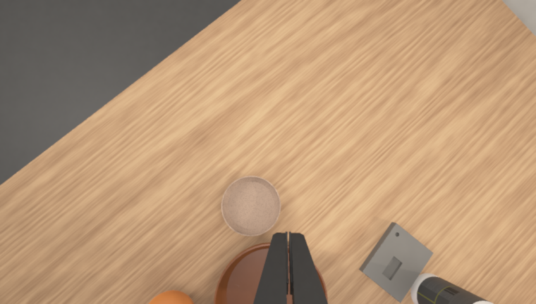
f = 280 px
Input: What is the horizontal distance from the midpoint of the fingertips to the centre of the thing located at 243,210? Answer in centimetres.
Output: 1.3
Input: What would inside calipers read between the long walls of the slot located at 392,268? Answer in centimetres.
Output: 1.6
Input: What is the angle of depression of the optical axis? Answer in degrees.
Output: 82
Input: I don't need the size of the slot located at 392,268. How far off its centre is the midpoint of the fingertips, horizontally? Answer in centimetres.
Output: 21.9
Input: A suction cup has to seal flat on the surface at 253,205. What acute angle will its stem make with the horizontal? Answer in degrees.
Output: 90
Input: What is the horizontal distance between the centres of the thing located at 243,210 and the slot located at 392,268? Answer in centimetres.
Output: 22.4
